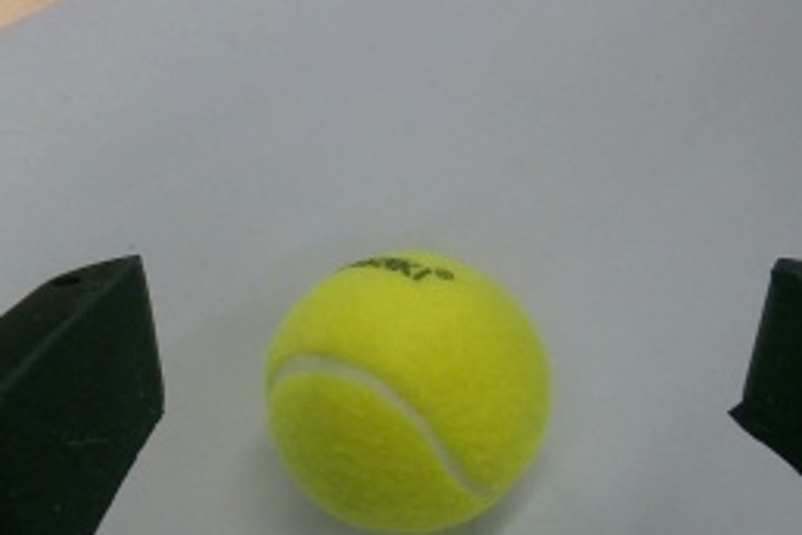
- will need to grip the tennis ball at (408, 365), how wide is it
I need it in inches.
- ~2.4 in
